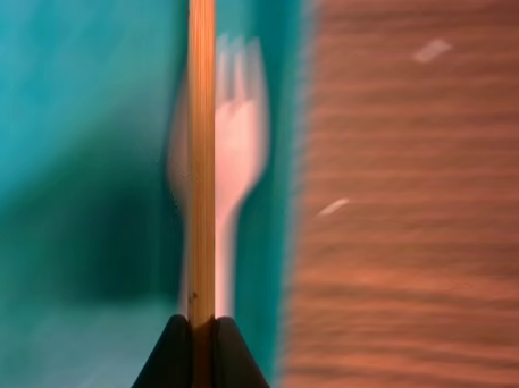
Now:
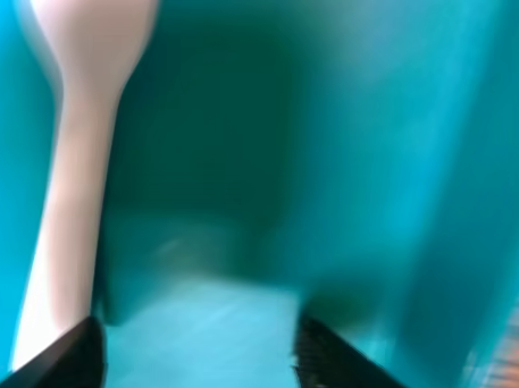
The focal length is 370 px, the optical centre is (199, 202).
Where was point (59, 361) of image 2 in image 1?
on the gripper
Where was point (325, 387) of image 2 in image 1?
on the gripper
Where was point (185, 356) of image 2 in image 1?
out of view
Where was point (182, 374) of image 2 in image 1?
out of view
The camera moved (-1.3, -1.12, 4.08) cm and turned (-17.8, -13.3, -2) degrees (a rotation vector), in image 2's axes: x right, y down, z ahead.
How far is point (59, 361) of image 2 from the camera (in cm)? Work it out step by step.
In image 1: it moves with the camera, so can't triangulate
Depth by eye ~ 6.8 cm
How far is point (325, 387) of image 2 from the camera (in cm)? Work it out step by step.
In image 1: it moves with the camera, so can't triangulate
Depth by eye ~ 7.6 cm
